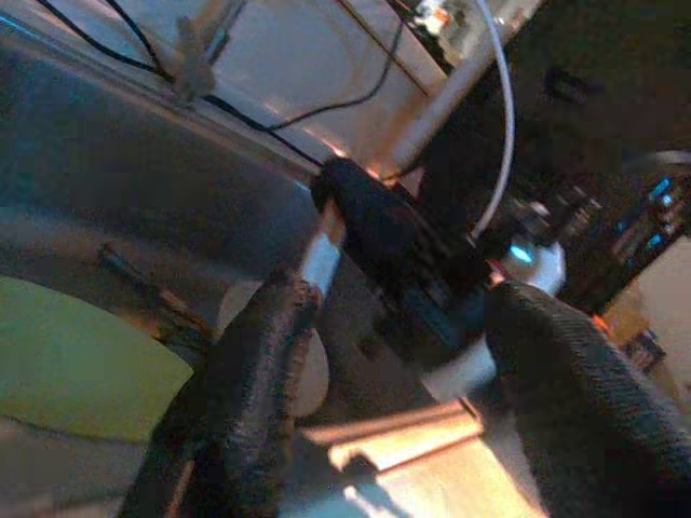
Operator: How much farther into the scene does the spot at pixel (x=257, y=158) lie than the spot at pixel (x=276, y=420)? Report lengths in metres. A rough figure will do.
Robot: 0.45 m
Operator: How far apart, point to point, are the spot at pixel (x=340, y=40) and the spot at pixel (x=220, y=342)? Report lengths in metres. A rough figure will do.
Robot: 0.58 m
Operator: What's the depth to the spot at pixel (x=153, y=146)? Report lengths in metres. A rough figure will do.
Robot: 0.44 m
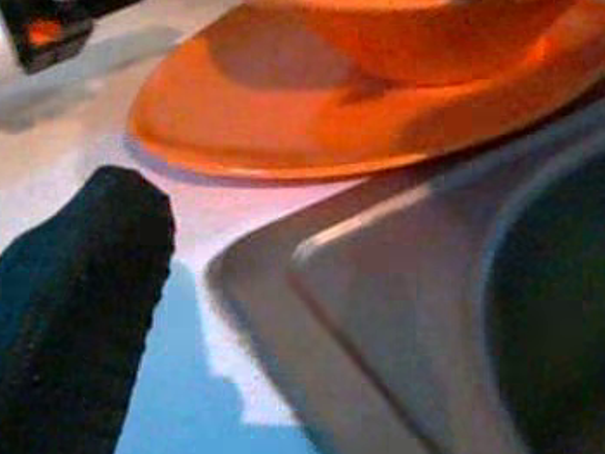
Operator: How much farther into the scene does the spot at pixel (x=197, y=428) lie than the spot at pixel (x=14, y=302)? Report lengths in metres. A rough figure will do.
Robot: 0.12 m
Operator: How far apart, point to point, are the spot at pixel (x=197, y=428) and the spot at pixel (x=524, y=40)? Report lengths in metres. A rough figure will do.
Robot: 0.20 m
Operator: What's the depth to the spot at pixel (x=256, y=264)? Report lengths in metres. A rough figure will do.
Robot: 0.24 m
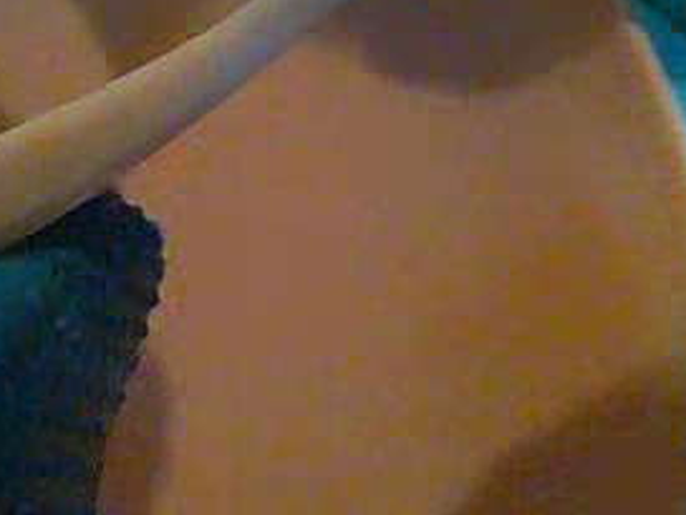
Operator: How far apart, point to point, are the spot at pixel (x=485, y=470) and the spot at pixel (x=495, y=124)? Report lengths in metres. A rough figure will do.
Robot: 0.04 m
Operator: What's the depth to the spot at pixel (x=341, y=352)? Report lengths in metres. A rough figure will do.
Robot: 0.13 m
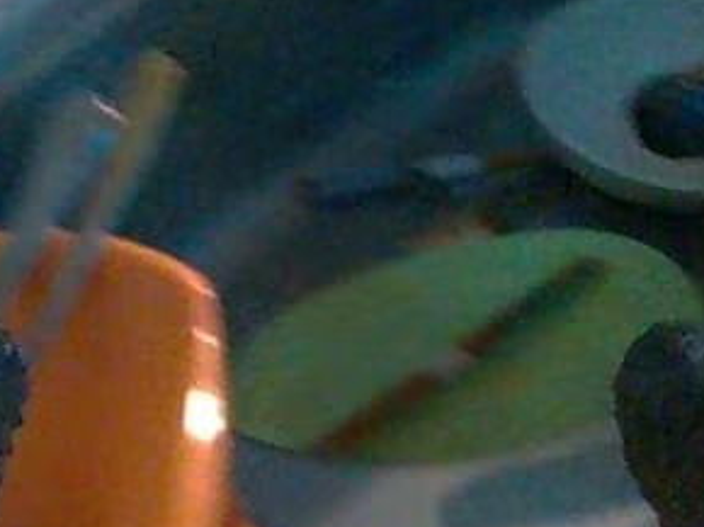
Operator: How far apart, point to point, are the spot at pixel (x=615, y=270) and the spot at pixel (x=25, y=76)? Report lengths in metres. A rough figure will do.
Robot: 0.29 m
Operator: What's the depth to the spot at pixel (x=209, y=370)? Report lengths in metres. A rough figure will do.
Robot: 0.17 m
